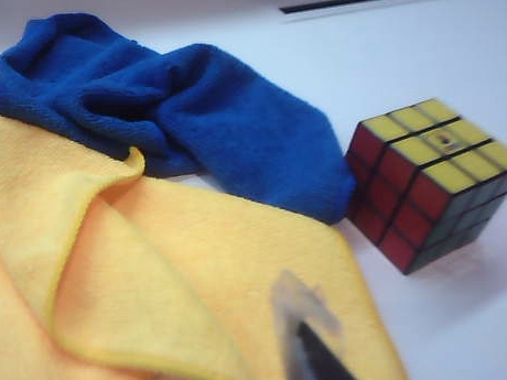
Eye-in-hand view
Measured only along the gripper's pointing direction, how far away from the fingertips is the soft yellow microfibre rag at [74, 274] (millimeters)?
93
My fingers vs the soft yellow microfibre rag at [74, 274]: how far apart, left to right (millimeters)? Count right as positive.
-37
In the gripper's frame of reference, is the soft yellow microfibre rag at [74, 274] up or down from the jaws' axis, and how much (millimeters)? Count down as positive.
78
